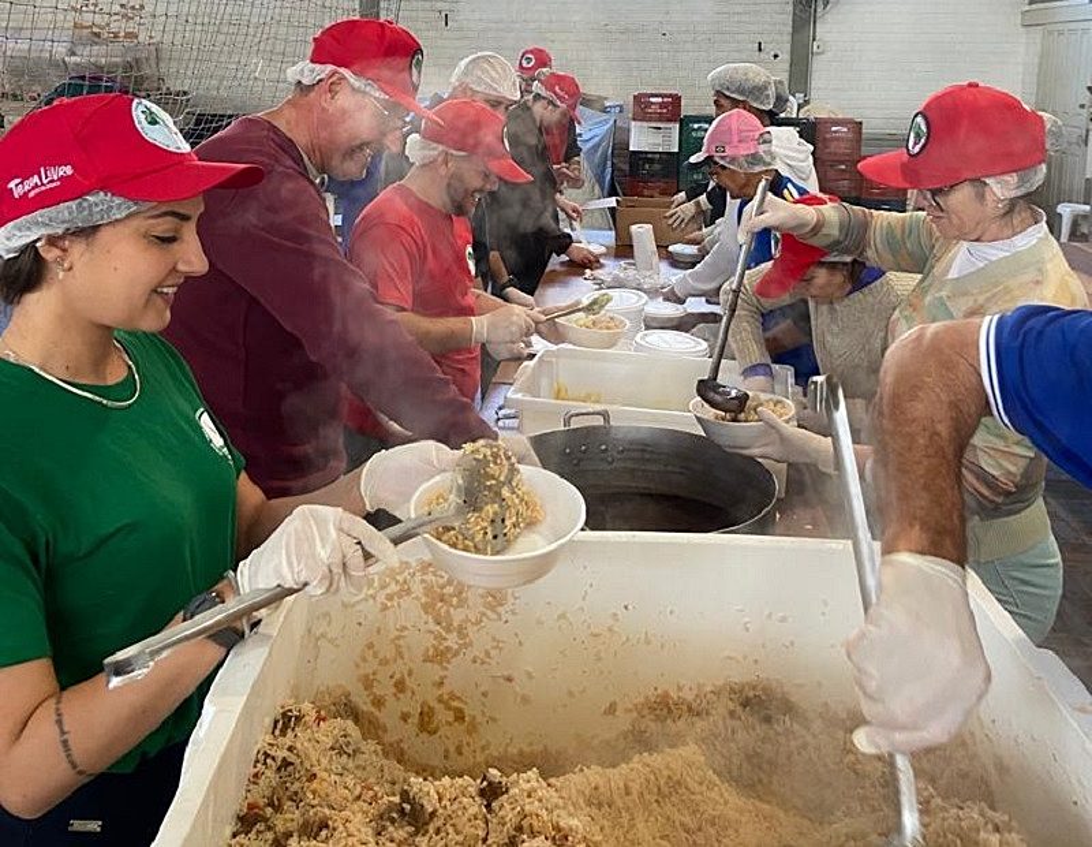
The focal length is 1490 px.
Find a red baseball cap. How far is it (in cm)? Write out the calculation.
Location: (963, 140)
Edge pixels: (859, 170), (1040, 118)
Apparent size = √((1040 - 859)² + (170 - 118)²) = 188 px
Physical size ≈ 26.2 cm
Depth = focal length · physical size / apparent size = 1490 · 26.2 / 188 = 207.6 cm
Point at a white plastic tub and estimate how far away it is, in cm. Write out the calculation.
Location: (617, 388)
Edge pixels: (508, 394), (792, 383)
Apparent size = √((792 - 508)² + (394 - 383)²) = 284 px
Physical size ≈ 50.0 cm
Depth = focal length · physical size / apparent size = 1490 · 50.0 / 284 = 262.3 cm
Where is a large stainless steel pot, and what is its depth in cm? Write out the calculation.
Location: (658, 478)
Edge pixels: (533, 446), (773, 506)
Apparent size = √((773 - 533)² + (506 - 446)²) = 247 px
Physical size ≈ 35.4 cm
Depth = focal length · physical size / apparent size = 1490 · 35.4 / 247 = 213.5 cm
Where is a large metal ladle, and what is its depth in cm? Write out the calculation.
Location: (711, 385)
Edge pixels: (717, 410), (766, 178)
Apparent size = √((766 - 717)² + (410 - 178)²) = 237 px
Physical size ≈ 36.5 cm
Depth = focal length · physical size / apparent size = 1490 · 36.5 / 237 = 229.5 cm
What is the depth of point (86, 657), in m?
1.58
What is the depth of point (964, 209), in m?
2.07
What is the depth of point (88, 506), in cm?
154.1
